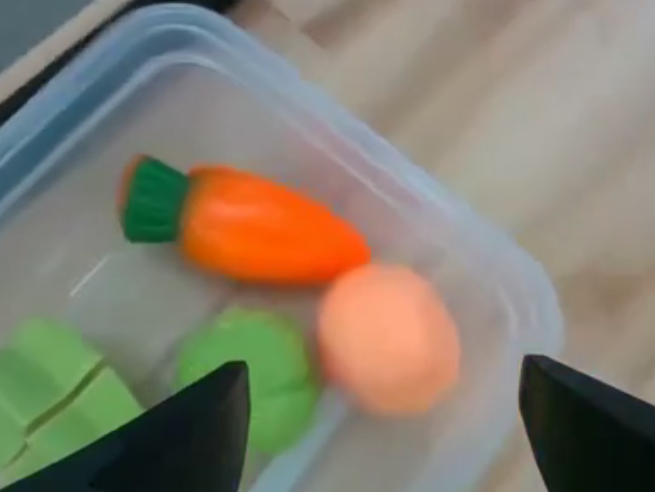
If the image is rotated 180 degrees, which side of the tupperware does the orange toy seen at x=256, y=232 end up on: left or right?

left

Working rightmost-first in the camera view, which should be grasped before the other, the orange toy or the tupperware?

the orange toy

